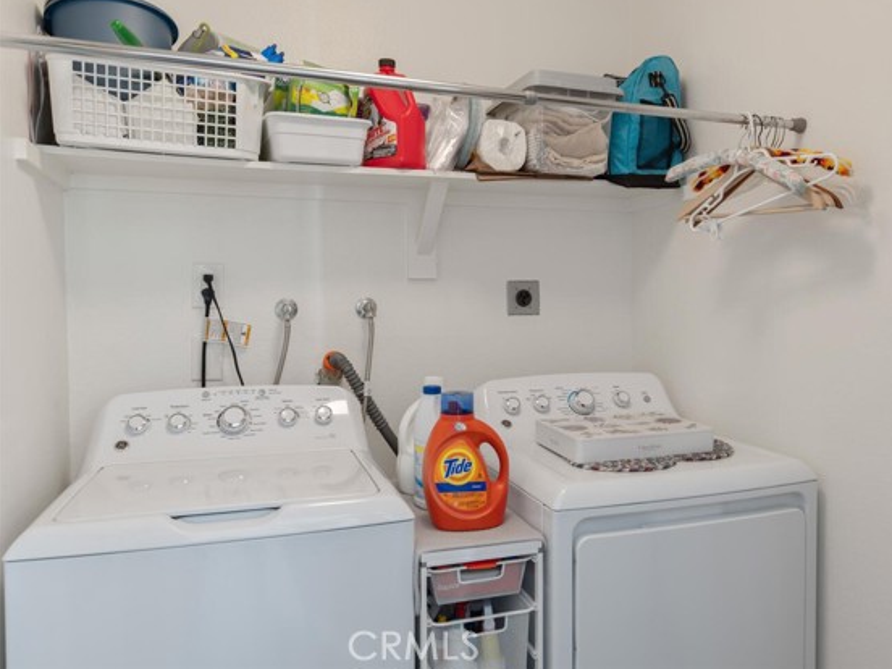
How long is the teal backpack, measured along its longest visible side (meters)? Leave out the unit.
0.31
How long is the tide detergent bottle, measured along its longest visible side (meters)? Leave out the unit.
0.26
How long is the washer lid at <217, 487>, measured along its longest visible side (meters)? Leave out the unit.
0.57
